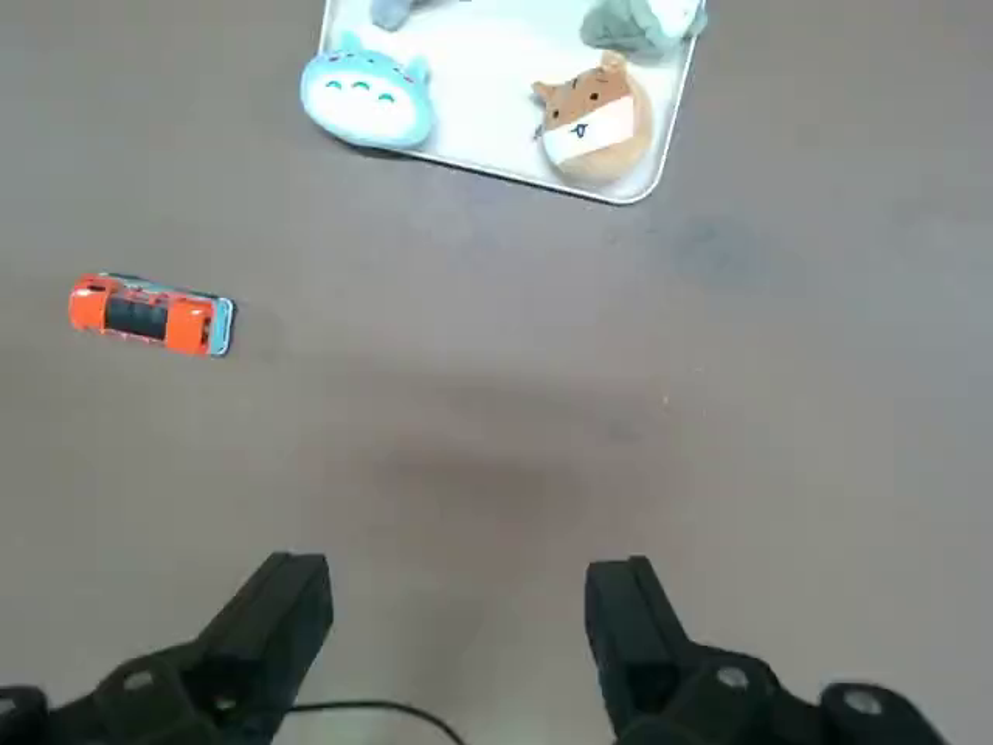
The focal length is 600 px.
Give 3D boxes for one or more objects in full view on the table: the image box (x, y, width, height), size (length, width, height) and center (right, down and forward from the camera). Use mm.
orange toy car: [68, 273, 166, 84], [117, 51, 53], [-290, -52, 515] mm

